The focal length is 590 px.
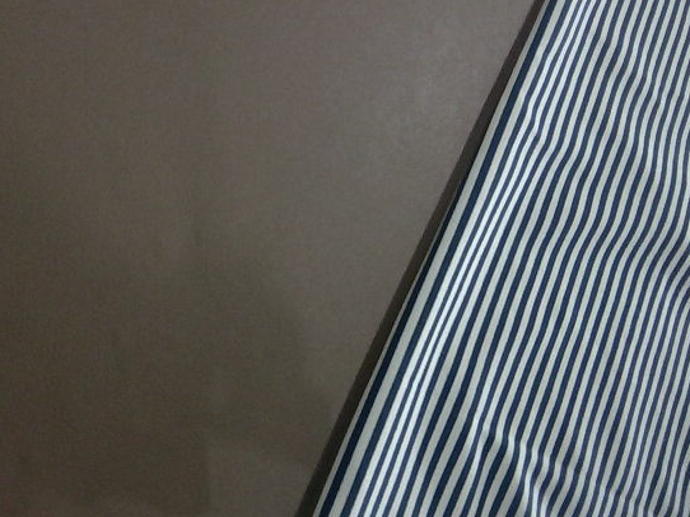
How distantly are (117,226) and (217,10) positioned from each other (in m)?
0.078

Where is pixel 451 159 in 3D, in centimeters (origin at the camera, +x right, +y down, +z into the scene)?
(4.0, -3.8, 22.6)

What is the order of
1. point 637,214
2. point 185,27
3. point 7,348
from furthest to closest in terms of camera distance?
point 637,214
point 185,27
point 7,348

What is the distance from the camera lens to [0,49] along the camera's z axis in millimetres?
164

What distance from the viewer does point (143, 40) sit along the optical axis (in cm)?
18.2

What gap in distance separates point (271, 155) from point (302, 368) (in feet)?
0.233

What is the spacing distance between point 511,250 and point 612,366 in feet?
0.220

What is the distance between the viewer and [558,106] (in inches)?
9.75

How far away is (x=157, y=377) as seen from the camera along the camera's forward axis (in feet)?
0.572

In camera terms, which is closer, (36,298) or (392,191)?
(36,298)

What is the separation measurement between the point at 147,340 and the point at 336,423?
0.221 ft

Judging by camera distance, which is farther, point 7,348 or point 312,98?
point 312,98

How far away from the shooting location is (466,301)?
21.9 cm

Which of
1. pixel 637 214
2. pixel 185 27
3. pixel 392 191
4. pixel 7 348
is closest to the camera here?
pixel 7 348

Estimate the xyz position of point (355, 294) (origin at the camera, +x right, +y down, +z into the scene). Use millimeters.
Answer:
(4, 12, 204)

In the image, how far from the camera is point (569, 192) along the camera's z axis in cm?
24.7

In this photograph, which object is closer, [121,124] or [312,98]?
[121,124]

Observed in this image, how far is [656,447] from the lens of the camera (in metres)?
0.254

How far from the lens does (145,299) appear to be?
0.175m

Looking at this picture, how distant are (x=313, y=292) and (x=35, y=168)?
92 millimetres

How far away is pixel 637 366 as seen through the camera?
0.252 metres

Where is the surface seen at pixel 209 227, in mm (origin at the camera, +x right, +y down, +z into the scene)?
(-43, -10, 185)
